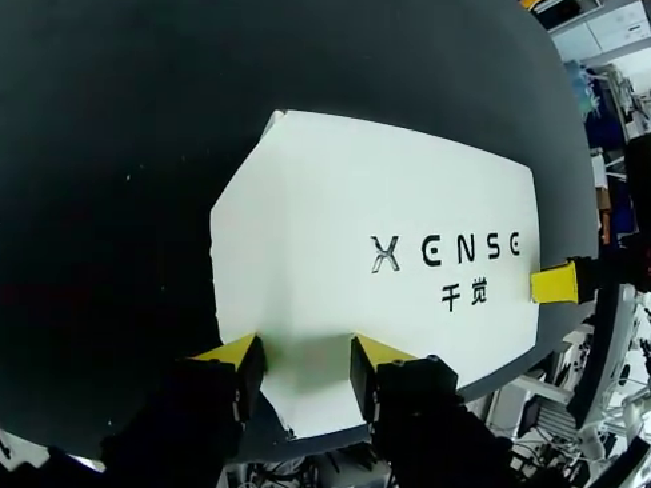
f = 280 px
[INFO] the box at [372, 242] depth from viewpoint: 11.0 cm.
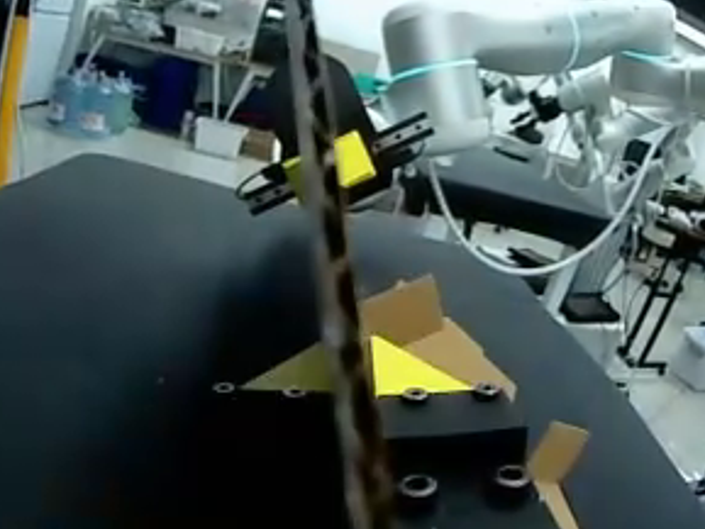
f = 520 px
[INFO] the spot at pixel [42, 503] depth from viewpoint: 19.9 cm.
